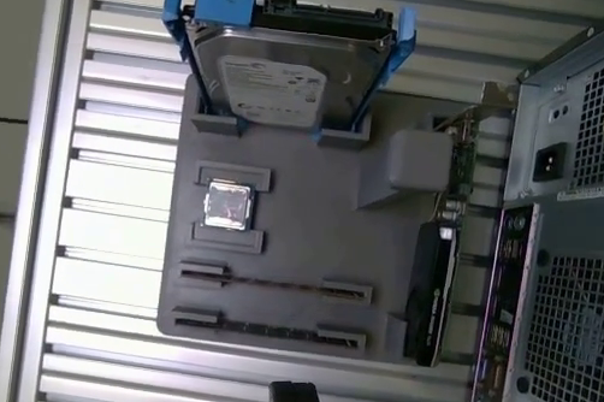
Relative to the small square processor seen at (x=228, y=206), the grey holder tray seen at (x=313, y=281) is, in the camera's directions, 0.07 meters right, 0.06 meters down and 0.01 meters forward.
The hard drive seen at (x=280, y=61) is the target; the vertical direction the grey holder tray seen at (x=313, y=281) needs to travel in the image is up.
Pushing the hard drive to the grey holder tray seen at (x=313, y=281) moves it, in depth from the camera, farther
